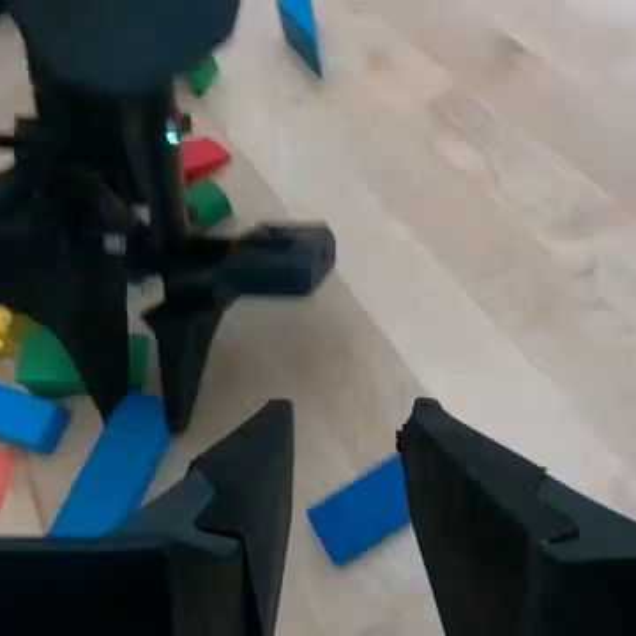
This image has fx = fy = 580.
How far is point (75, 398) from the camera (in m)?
0.305
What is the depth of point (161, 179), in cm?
22.3
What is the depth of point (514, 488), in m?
0.070
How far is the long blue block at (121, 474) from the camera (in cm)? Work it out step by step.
Actual size ≈ 3.2 cm
Edges: (89, 458), (148, 487)
Apparent size = √((148 - 89)² + (487 - 458)²) = 66 px
Depth = focal length · actual size / apparent size = 580 · 3.2 / 66 = 28.1 cm
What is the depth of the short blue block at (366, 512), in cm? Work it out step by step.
Actual size ≈ 2.5 cm
Edges: (348, 485), (384, 539)
Apparent size = √((384 - 348)² + (539 - 485)²) = 65 px
Depth = focal length · actual size / apparent size = 580 · 2.5 / 65 = 22.3 cm
